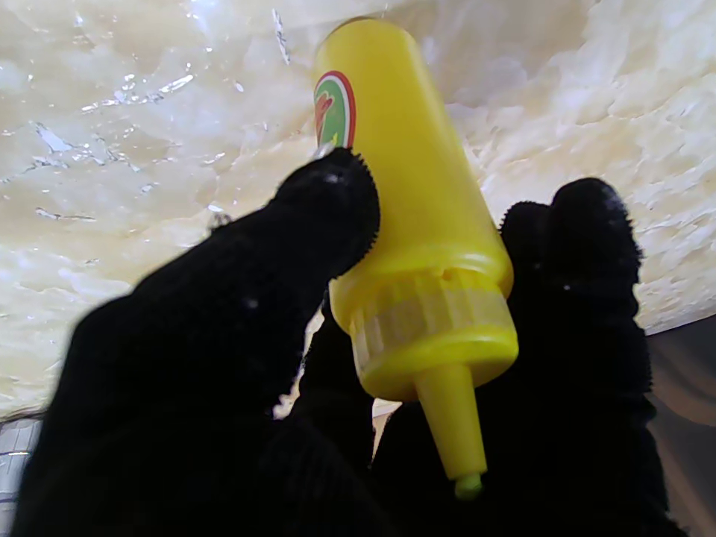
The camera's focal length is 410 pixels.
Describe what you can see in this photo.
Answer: Two dark, fuzzy-looking gripper fingers are around a yellow squeeze bottle with a pointed nozzle and a round label. Behind it is a shiny, uneven, cream-colored surface. Darker areas show at the lower edges of the photo.
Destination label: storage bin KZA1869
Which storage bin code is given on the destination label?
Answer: KZA1869
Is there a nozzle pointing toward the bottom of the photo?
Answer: Yes, there is.
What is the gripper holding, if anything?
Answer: It is holding a yellow squeeze bottle.
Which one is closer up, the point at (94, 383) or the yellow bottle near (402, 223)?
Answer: the point at (94, 383)
